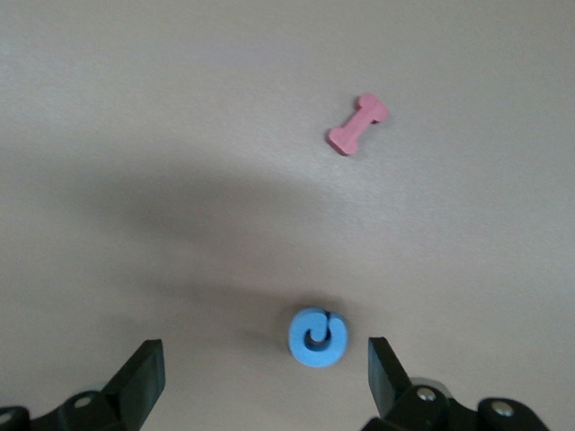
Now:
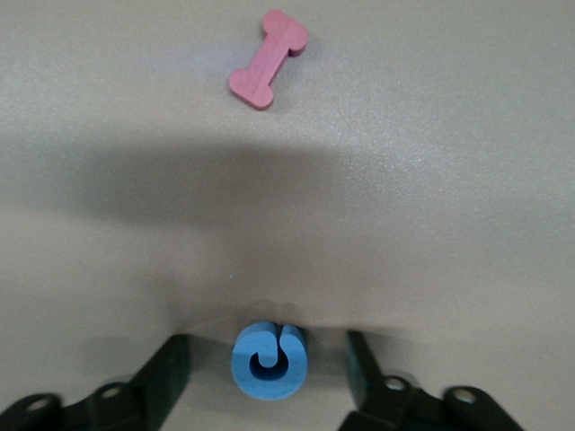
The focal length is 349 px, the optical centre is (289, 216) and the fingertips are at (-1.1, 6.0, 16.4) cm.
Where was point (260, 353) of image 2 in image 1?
[313, 329]
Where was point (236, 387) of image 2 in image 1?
[289, 354]
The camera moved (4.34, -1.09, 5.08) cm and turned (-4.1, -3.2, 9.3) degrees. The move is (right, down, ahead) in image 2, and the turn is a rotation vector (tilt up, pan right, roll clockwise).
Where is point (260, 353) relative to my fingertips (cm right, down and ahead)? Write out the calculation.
Match in image 1: (313, 329)
Lens distortion: small
With the camera's turn undone = (313, 329) rotated by (4.1, 3.2, -9.3) degrees = (348, 296)
Shift in x = 348 − 260 = 88 px
Pixels from centre = 348 − 289 = 59 px
Depth = (focal length × move right − pixels from centre × move ahead) ÷ shift = (349 × 4.34 − 59 × 5.08) ÷ 88 = (1514.66 − 299.72) ÷ 88 = 1214.94 ÷ 88 = 13.8 cm
Right of the camera = (x − centre x) × depth ÷ focal length = (260 − 289) × 13.8 ÷ 349 = -1.1 cm
Down from the camera = (y − centre y) × depth ÷ focal length = (353 − 216) × 13.8 ÷ 349 = 5.4 cm
Offset = (right, down, depth) − fingertips = (-1.1, 5.4, 13.8) − (-1.1, 6.0, 16.4) = (0.0, -0.6, -2.6) cm
Between the fingers? yes
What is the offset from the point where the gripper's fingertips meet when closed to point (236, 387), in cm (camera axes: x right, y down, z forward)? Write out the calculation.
Match in image 1: (289, 354)
Lens distortion: small
With the camera's turn undone = (289, 354) rotated by (4.1, 3.2, -9.3) degrees = (328, 323)
Shift in x = 328 − 236 = 92 px
Pixels from centre = 328 − 289 = 39 px
Depth = (focal length × move right − pixels from centre × move ahead) ÷ shift = (349 × 4.34 − 39 × 5.08) ÷ 92 = (1514.66 − 198.12) ÷ 92 = 1316.54 ÷ 92 = 14.3 cm
Right of the camera = (x − centre x) × depth ÷ focal length = (236 − 289) × 14.3 ÷ 349 = -2.2 cm
Down from the camera = (y − centre y) × depth ÷ focal length = (387 − 216) × 14.3 ÷ 349 = 7.0 cm
Offset = (right, down, depth) − fingertips = (-2.2, 7.0, 14.3) − (-1.1, 6.0, 16.4) = (-1.1, 1.0, -2.1) cm
Between the fingers? yes
